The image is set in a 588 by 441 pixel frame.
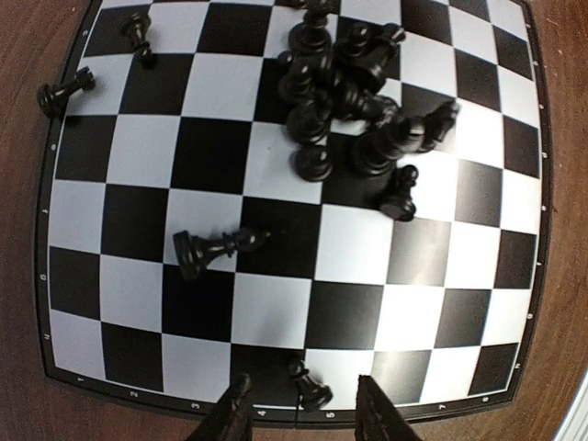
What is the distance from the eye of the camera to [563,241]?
0.538ft

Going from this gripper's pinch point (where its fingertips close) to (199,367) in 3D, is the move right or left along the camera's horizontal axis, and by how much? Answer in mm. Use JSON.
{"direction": "left", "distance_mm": 47}

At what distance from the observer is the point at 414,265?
0.133 meters

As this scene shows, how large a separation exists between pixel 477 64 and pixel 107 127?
190mm

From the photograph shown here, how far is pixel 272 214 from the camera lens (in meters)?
0.126

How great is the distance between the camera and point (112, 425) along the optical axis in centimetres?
13.5

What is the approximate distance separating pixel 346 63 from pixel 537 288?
0.159 meters

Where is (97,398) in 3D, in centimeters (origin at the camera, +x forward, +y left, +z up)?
(11.9, 10.5, -8.7)

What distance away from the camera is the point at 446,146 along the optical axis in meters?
0.134

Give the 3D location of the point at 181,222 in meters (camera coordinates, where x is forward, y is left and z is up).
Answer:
(0.122, 0.050, 0.003)

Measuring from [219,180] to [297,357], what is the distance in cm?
8.3

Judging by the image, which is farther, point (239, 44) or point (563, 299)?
point (563, 299)

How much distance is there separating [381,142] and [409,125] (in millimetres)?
14

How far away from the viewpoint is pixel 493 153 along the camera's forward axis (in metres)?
0.137

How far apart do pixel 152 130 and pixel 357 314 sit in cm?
12.0

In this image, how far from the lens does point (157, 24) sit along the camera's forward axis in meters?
0.117

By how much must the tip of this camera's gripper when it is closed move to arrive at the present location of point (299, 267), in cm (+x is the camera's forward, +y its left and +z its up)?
(3.4, 0.2, 3.7)

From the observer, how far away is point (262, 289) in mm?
126

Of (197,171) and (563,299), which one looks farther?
(563,299)

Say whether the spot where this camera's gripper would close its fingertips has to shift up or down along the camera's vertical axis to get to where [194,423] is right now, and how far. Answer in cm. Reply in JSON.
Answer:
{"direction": "down", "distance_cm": 5.3}

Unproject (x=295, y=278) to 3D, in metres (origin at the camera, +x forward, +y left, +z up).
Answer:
(0.127, 0.003, -0.020)

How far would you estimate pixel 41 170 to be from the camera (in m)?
0.113

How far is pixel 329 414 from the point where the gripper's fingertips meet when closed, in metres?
0.054

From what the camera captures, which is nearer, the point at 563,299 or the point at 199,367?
the point at 199,367
